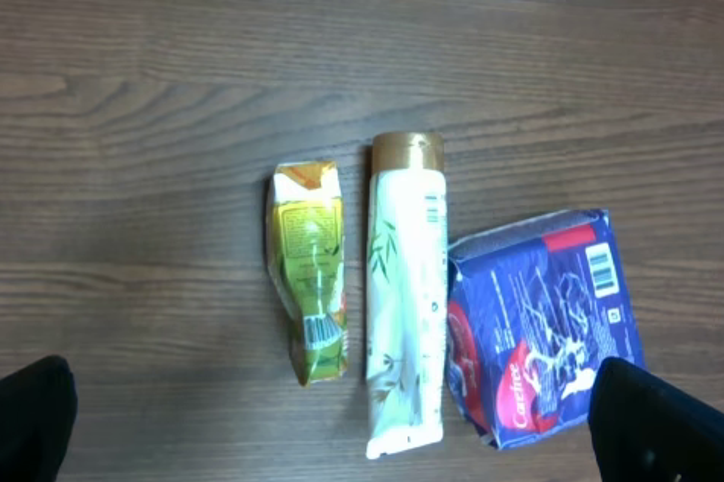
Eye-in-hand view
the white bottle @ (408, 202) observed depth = 30.7 cm
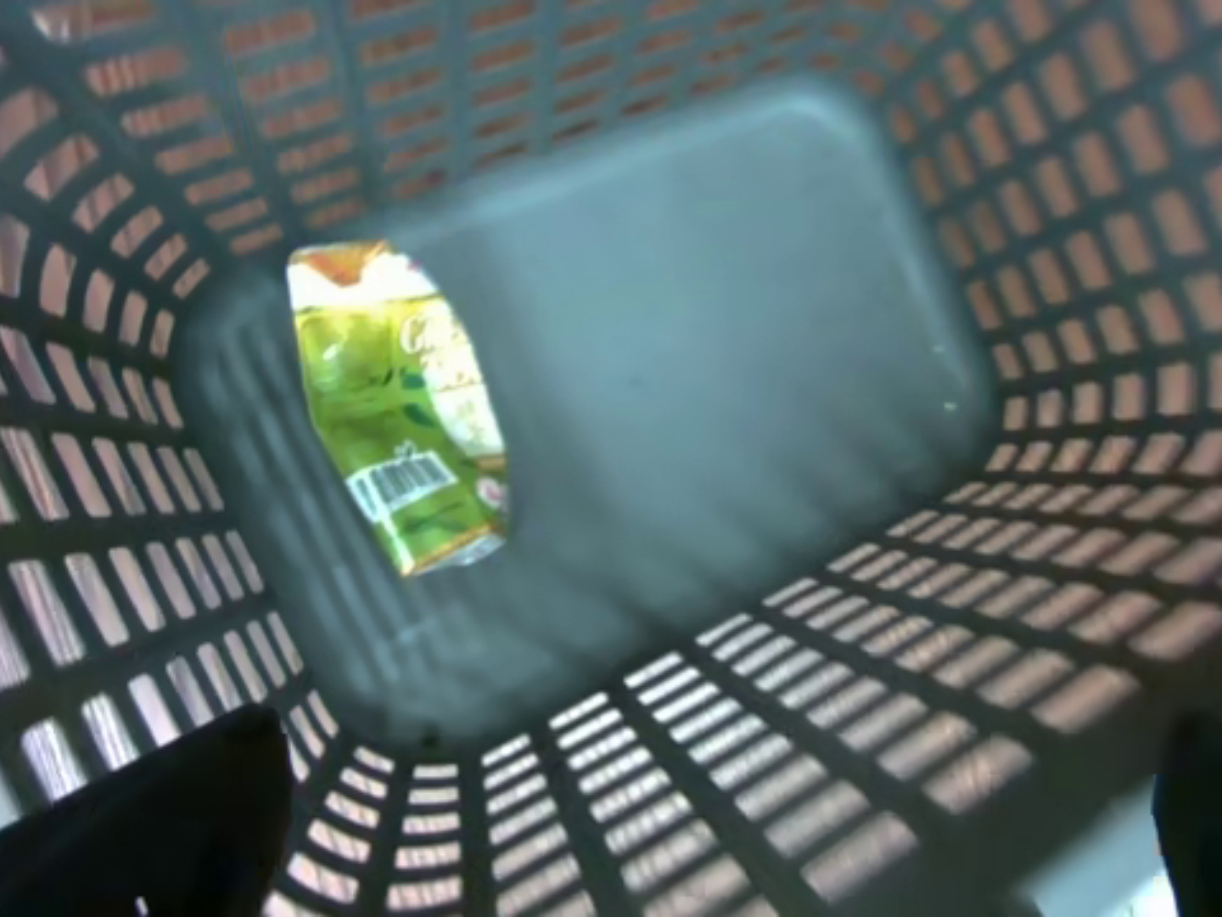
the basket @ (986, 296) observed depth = 42.0 cm
